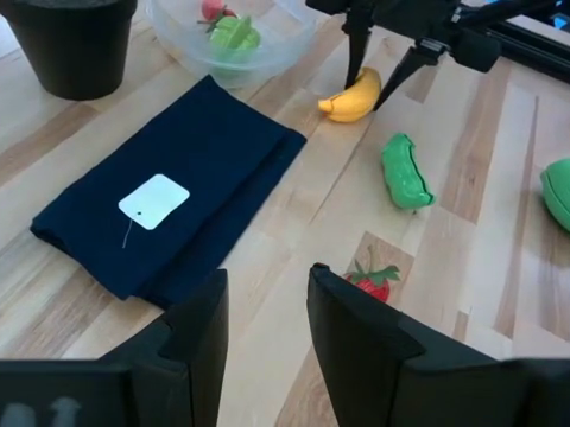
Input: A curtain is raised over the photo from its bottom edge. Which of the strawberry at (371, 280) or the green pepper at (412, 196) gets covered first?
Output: The strawberry.
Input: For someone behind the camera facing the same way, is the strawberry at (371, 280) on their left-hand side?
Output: No.
